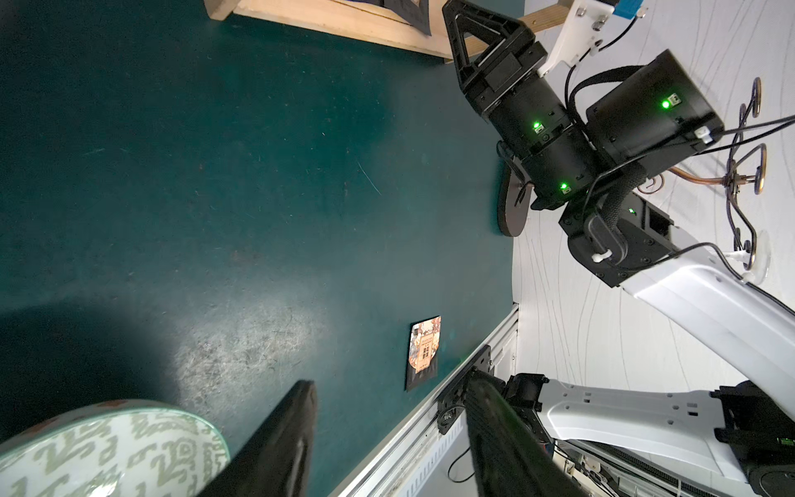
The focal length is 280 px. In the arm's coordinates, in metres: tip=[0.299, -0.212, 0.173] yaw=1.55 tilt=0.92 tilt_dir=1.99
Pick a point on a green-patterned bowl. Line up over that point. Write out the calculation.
Green-patterned bowl: pixel (117, 447)
Where the gripper would land: (219, 296)
Gap right in the picture ≈ -0.061 m
Gap up in the picture ≈ -0.065 m
Picture right, in the arm's axes = (cos(yaw), sin(yaw)) = (cos(1.55), sin(1.55)) = (0.021, 1.000)
Picture up, in the arm's axes = (-sin(yaw), cos(yaw)) = (-1.000, 0.021)
Move = gap right × picture right + gap up × picture up = -0.061 × (0.021, 1.000) + (-0.065) × (-1.000, 0.021) = (0.064, -0.062) m
Goal = tip + move = (0.299, -0.212) + (0.064, -0.062) = (0.363, -0.274) m
Distance to move = √(0.064² + (-0.062)²) = 0.089 m
Lined up to begin with (within 0.02 m)? 0.089 ≥ 0.02, so no
